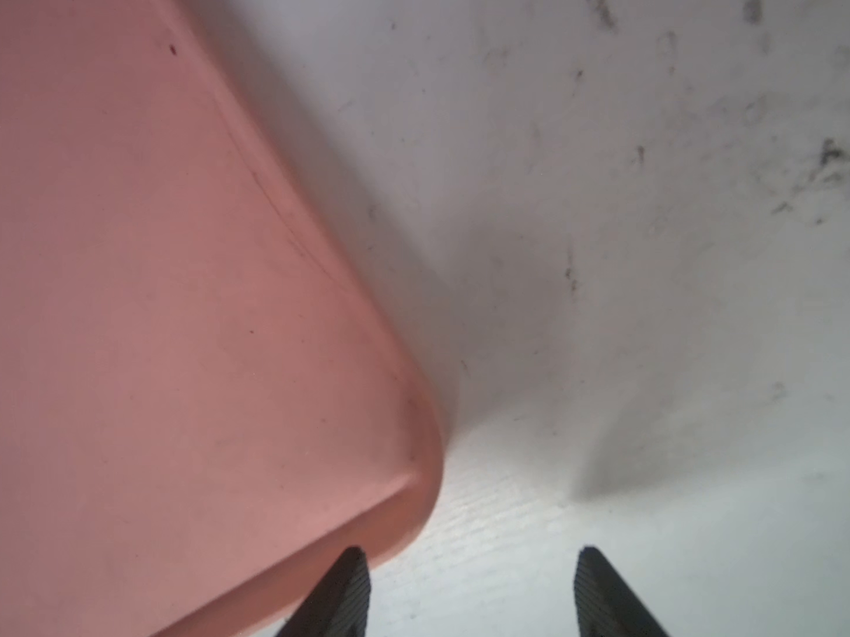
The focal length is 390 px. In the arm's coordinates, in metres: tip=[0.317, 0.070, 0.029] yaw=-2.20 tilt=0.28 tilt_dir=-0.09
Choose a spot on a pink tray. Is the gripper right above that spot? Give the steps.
Pink tray: pixel (174, 417)
Where the gripper would land: (481, 513)
Gap right in the image ~ -0.091 m
Gap up in the image ~ 0.025 m
Image right, in the arm's axes = (cos(yaw), sin(yaw)) = (cos(-2.20), sin(-2.20)) = (-0.589, -0.808)
Image up, in the arm's axes = (-sin(yaw), cos(yaw)) = (0.808, -0.589)
Move = gap right * image right + gap up * image up = -0.091 * (-0.589, -0.808) + 0.025 * (0.808, -0.589) = (0.074, 0.059) m
Target = tip + move = (0.317, 0.070) + (0.074, 0.059) = (0.391, 0.129) m
Distance to move = sqrt(0.074**2 + 0.059**2) = 0.095 m
Lined up (within 0.02 m)? 0.095 >= 0.02, so no
